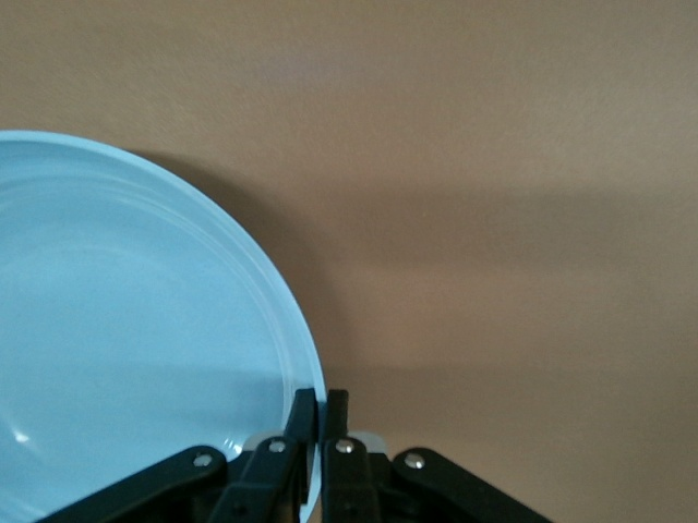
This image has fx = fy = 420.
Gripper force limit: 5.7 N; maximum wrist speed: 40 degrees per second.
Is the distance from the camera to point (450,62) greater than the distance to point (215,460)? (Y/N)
Y
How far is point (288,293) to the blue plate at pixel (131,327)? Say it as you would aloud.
Three inches
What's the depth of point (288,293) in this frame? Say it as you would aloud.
Six inches
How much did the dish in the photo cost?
The photo can't tell us its price.
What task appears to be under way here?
Gripping a plate by its rim
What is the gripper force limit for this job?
The gripper force limit is 5.7 N.
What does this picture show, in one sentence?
A black two-fingered gripper is at the rim of a light blue round plate, against a plain brown surface.
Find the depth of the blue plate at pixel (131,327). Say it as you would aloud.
Six inches
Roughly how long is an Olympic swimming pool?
50 metres
